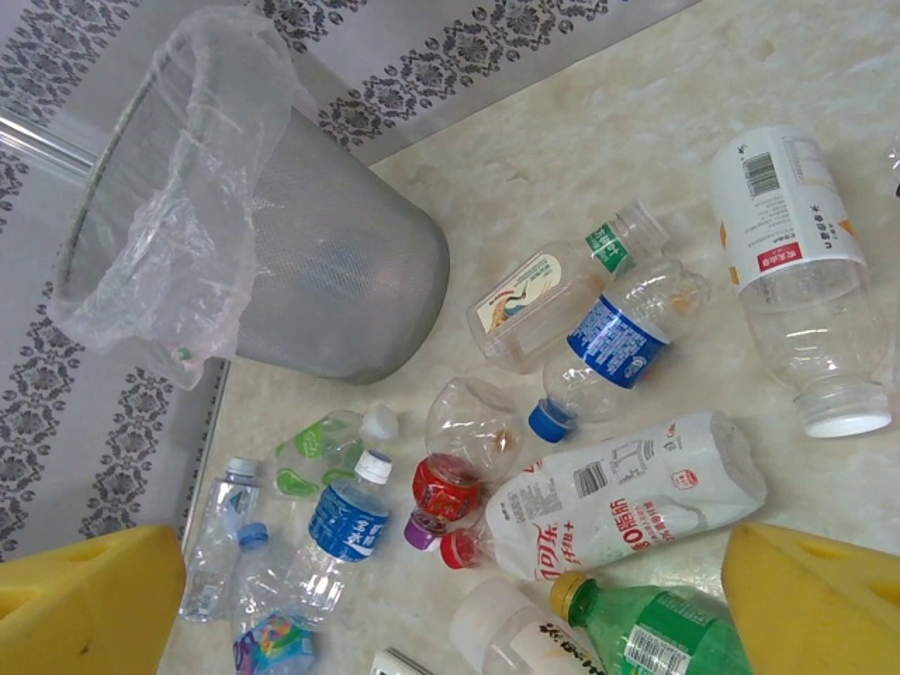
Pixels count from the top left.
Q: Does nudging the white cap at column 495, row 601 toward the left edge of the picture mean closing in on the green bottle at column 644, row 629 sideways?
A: No
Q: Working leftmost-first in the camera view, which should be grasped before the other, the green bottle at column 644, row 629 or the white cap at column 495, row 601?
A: The white cap
